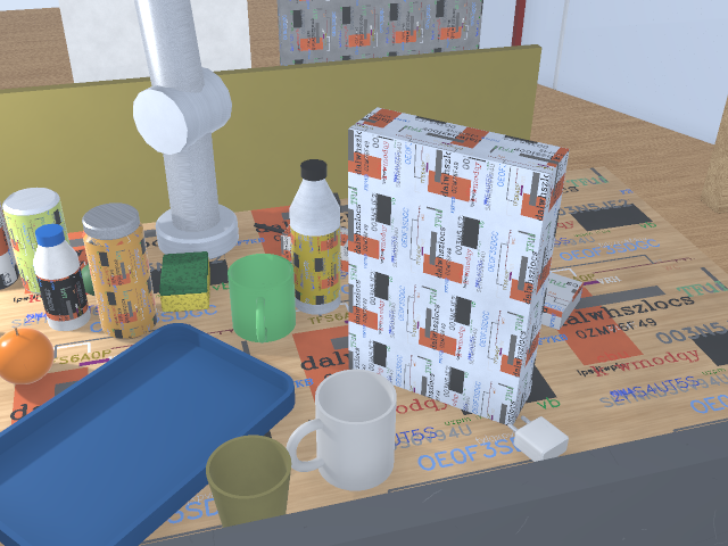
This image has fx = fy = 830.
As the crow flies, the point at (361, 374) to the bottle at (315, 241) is 216 mm.
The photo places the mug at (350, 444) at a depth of 761 mm.
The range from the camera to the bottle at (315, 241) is 970 mm.
